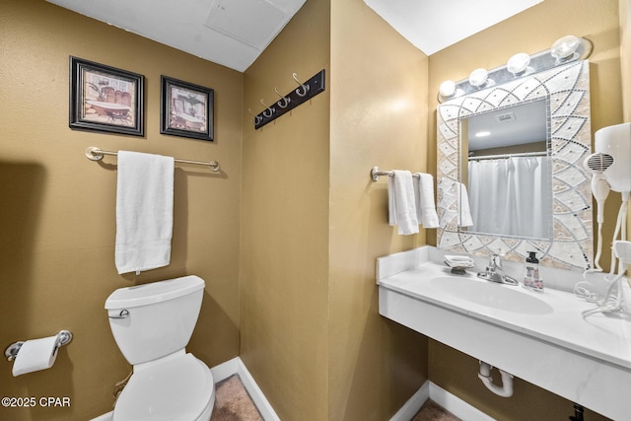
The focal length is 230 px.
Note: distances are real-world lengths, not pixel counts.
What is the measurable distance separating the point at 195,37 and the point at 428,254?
6.54ft

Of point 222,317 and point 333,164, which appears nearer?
point 333,164

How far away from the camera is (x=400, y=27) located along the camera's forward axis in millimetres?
1266

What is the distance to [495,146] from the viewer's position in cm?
126

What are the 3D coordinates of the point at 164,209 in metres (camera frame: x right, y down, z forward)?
(-0.90, -0.01, 1.35)

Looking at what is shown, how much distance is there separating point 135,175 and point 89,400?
49.4 inches

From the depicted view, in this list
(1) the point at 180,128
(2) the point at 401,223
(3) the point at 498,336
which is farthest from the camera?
(1) the point at 180,128

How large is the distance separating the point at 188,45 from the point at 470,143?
185 cm

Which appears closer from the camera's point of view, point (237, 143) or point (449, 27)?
point (449, 27)

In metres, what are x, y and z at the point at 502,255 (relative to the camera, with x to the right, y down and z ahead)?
(1.00, 0.24, 1.22)

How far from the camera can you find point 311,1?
1.09 metres

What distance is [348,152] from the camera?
3.41 feet

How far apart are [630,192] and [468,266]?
634 millimetres

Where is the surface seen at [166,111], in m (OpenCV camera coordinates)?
(-0.94, -0.62, 1.44)

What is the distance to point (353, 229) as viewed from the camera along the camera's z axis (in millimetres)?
1069

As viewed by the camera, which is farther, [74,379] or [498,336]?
[74,379]

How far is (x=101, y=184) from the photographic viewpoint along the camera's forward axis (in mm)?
1266

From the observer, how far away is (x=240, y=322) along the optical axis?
1762mm

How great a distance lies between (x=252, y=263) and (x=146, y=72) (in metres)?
1.36

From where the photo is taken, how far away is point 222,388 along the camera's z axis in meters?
1.59

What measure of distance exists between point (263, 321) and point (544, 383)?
4.19ft

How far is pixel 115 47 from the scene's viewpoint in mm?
1300

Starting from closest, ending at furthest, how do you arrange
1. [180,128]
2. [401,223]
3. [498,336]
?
[498,336] → [401,223] → [180,128]
